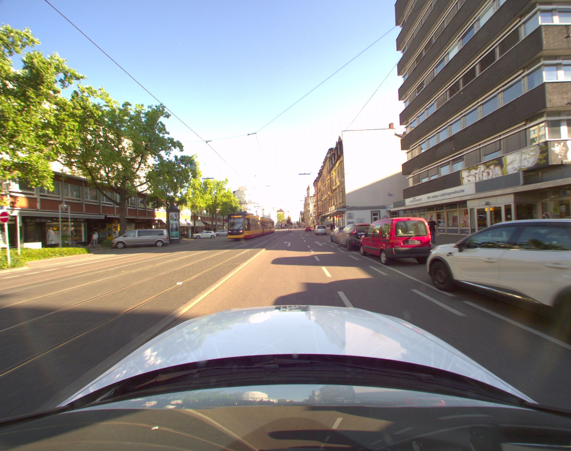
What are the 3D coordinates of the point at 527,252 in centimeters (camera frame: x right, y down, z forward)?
(385, 45, 346)

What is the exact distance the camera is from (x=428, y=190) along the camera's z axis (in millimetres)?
20918

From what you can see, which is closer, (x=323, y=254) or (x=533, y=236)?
(x=533, y=236)

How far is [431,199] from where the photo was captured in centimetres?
1956

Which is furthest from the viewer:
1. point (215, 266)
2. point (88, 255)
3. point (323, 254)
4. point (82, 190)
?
point (82, 190)

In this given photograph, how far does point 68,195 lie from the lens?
23.6 meters

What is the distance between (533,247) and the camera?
343 cm

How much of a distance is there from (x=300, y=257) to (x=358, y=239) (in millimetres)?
3718

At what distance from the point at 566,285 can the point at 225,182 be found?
58.0 m

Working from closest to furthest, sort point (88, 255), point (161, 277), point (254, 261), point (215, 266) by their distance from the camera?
1. point (161, 277)
2. point (215, 266)
3. point (254, 261)
4. point (88, 255)

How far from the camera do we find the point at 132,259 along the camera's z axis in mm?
14595

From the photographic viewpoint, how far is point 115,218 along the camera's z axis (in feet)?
98.2

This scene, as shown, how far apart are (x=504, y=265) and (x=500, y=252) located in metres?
0.25

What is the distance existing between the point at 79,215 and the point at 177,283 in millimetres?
27771

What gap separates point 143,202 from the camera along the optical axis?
119 ft

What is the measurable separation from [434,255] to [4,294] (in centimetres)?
1285

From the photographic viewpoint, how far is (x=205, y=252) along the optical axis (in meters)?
15.4

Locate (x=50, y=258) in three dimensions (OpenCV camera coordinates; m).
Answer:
(-16.68, 2.38, 14.89)

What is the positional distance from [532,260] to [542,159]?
13434mm

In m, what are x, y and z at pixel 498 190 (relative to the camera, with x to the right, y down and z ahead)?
(12.66, -2.02, 12.95)

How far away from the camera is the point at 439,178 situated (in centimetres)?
1936

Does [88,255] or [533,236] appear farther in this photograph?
[88,255]
